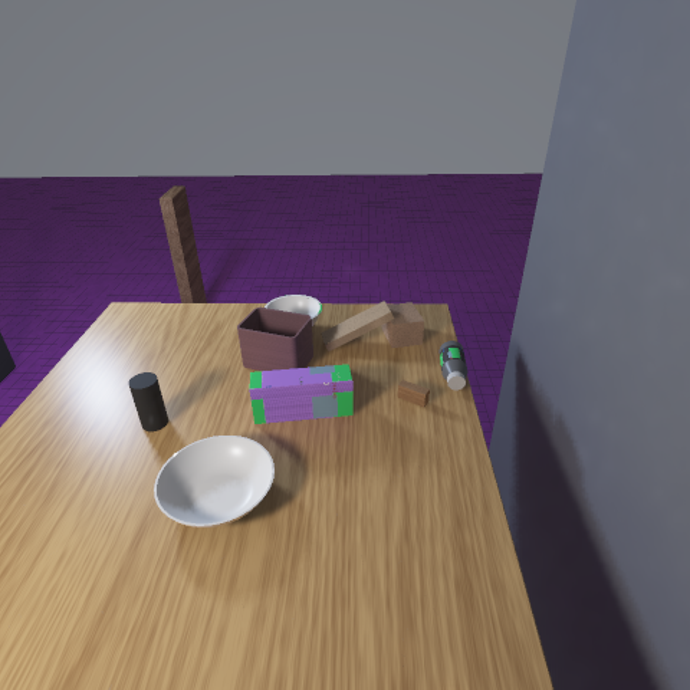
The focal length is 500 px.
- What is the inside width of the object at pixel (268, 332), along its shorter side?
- 7.7 cm
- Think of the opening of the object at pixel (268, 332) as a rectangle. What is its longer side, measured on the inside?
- 10.9 cm
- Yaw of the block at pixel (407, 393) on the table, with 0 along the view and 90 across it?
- 57°
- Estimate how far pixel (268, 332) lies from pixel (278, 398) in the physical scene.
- 23.1 cm
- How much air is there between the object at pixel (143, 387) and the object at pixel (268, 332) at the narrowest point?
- 17.3 cm
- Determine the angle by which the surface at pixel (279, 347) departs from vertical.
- 0°
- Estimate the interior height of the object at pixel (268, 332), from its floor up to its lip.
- 8.1 cm
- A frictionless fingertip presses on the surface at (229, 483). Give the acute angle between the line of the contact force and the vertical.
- 0°
